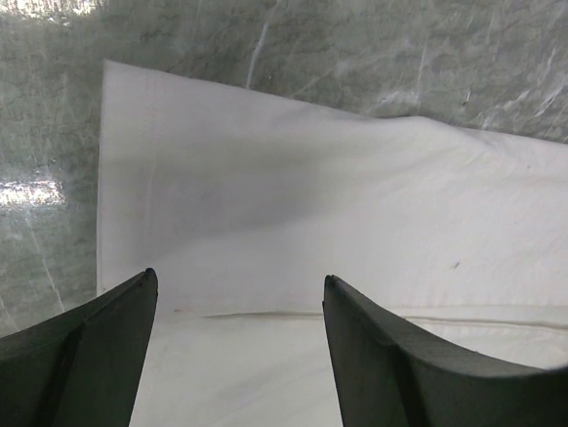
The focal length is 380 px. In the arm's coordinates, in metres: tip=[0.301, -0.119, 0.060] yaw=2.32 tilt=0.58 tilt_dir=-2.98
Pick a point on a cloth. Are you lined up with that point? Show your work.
Cloth: pixel (248, 194)
Going straight down, the gripper lands at: (209, 233)
Offset right in the picture ≈ 0.021 m
Offset up in the picture ≈ 0.018 m
Picture right, in the arm's axes = (cos(yaw), sin(yaw)) = (cos(2.32), sin(2.32)) = (-0.681, 0.732)
Picture up, in the arm's axes = (-sin(yaw), cos(yaw)) = (-0.732, -0.681)
Move = offset right × picture right + offset up × picture up = 0.021 × (-0.681, 0.732) + 0.018 × (-0.732, -0.681) = (-0.027, 0.003) m
New position = tip + move = (0.301, -0.119) + (-0.027, 0.003) = (0.274, -0.116) m
Distance to move = √((-0.027)² + 0.003²) = 0.027 m
Lined up (within 0.02 m)? 0.027 ≥ 0.02, so no
